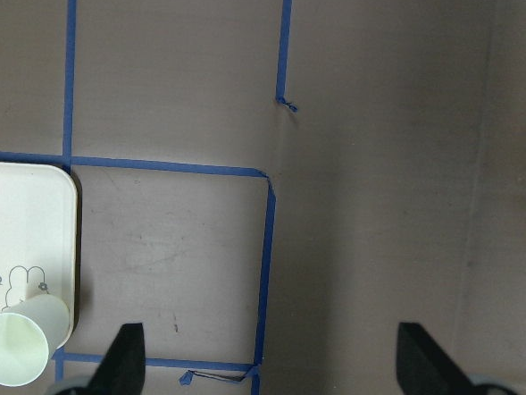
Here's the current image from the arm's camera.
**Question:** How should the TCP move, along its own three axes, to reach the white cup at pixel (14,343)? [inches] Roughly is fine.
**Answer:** Looks like 11 inches to the left, 6 inches down and 11 inches forward.

